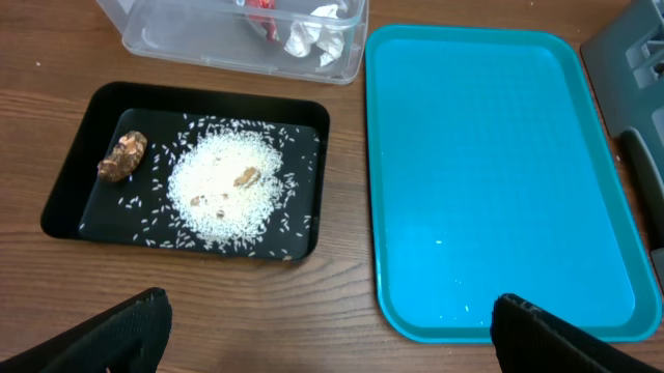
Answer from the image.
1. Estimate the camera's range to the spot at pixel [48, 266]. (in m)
0.342 m
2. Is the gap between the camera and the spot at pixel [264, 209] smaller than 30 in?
yes
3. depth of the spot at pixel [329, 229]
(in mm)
376 mm
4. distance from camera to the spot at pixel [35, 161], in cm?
38.3 cm
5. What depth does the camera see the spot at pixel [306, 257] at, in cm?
36.2 cm
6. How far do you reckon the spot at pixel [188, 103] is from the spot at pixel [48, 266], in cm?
22.5 cm
